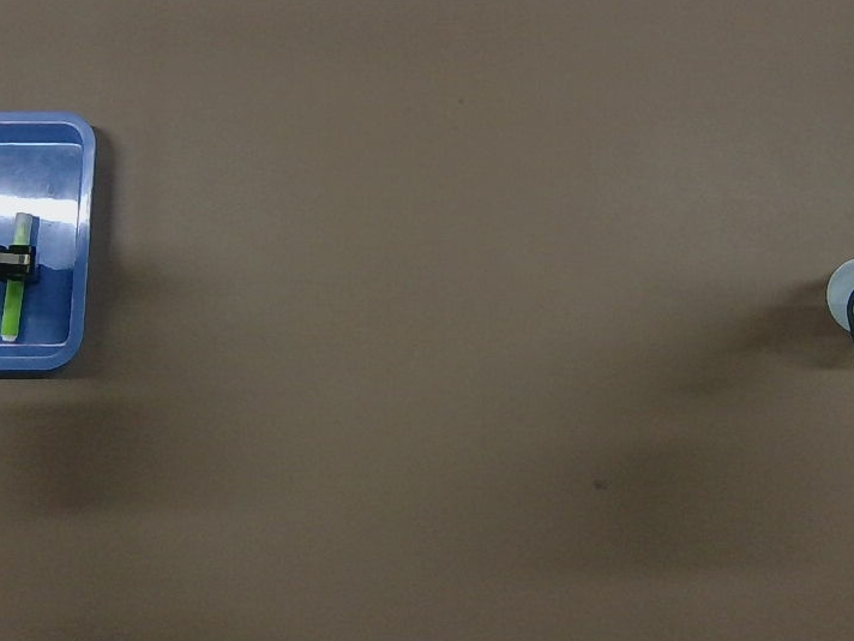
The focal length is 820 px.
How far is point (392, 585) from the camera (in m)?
0.828
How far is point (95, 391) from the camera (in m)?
0.850
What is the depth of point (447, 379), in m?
0.861
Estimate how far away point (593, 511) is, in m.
0.849
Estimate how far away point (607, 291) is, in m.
0.882
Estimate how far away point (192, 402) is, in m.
0.854
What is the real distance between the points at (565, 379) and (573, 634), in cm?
25.2
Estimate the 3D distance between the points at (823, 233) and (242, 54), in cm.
66.7
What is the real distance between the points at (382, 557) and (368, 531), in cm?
2.9
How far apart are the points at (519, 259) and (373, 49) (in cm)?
28.6
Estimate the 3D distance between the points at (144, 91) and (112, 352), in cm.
28.3
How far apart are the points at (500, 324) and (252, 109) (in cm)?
35.7
